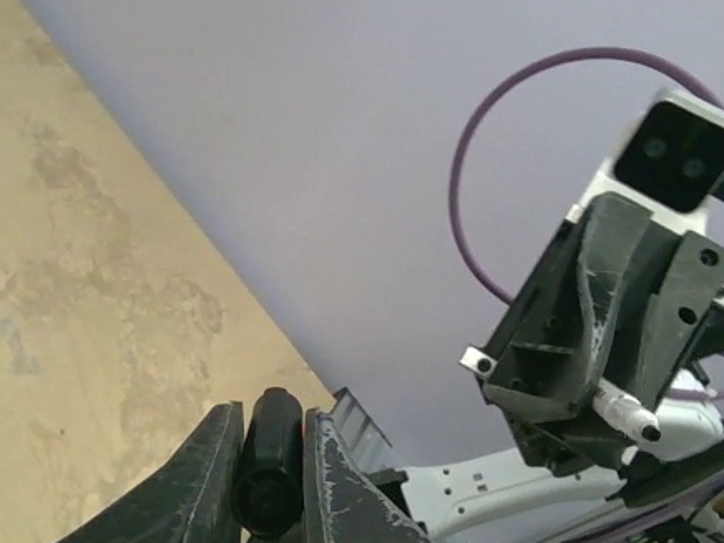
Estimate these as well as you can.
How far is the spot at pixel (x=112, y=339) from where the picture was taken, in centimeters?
65.4 centimeters
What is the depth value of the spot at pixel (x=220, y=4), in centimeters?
81.3 centimeters
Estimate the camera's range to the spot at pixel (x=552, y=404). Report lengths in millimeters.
254 millimeters
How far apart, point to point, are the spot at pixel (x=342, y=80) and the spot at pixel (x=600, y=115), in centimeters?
27.4 centimeters
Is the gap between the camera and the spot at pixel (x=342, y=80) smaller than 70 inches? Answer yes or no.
yes
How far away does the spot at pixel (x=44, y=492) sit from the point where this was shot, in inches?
20.0 inches
